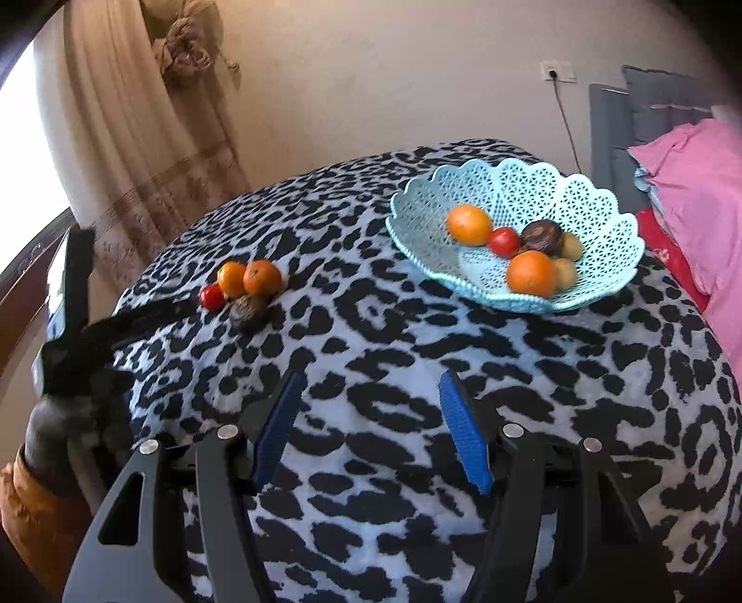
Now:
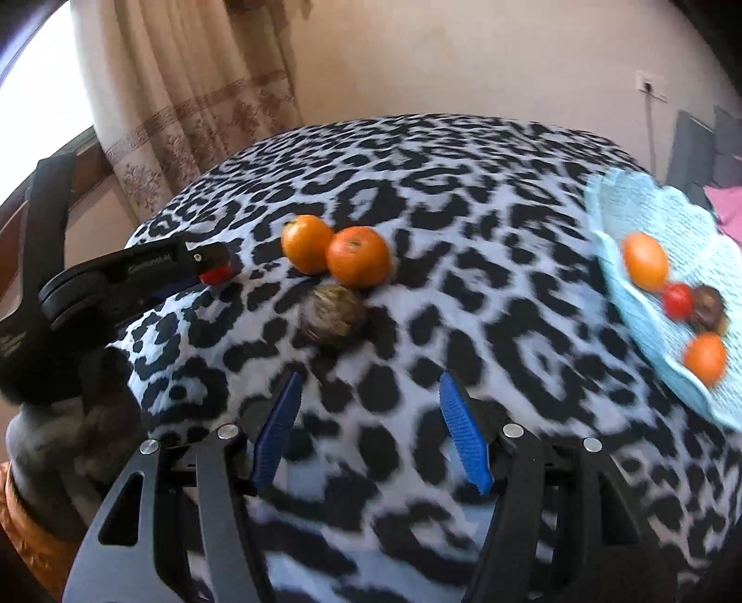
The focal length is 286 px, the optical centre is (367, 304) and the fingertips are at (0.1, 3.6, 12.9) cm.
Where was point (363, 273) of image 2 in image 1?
[263, 287]
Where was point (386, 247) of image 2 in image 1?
[278, 270]
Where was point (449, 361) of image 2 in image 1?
[309, 322]
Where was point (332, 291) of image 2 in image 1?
[244, 299]
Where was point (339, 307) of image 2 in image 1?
[248, 305]
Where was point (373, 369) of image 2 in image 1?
[269, 336]
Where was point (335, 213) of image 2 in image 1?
[255, 257]
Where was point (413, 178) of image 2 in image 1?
[307, 221]
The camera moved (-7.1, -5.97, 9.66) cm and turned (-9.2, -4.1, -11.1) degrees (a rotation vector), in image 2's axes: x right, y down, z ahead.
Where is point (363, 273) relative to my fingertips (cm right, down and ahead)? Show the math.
Same point in image 1: (263, 287)
Lens distortion: too large to triangulate
Depth by eye ≈ 16.6 cm
Right of the camera = (x - centre x) * depth / focal length = (363 - 367) * 16.6 / 286 = -0.2 cm
Down from the camera = (y - centre y) * depth / focal length = (273 - 304) * 16.6 / 286 = -1.8 cm
Offset = (right, down, depth) - fingertips = (-0.2, -1.8, 16.6) - (0.1, 3.6, 12.9) = (-0.3, -5.4, 3.7) cm
Would the fingertips close on that exact spot? no
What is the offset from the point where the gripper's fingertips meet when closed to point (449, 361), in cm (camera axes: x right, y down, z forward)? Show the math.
Same point in image 1: (309, 322)
Lens distortion: small
Without the rotation = (309, 322) rotated by (9.2, 4.1, 11.1) degrees = (332, 267)
Parallax in x = 332 - 449 = -117 px
Pixels from centre = 332 - 367 = -35 px
Depth = (focal length * move right - pixels from centre * move ahead) / parallax = (286 * (-7.1) - (-35) * 9.66) / (-117) = (-2030.6 - (-338.1)) / (-117) = -1692.5 / (-117) = 14.5 cm
Right of the camera ≈ 4.3 cm
Down from the camera ≈ 3.0 cm
Offset = (right, down, depth) - fingertips = (4.3, 3.0, 14.5) - (0.1, 3.6, 12.9) = (4.2, -0.6, 1.6) cm
Would the fingertips close on that exact spot? no
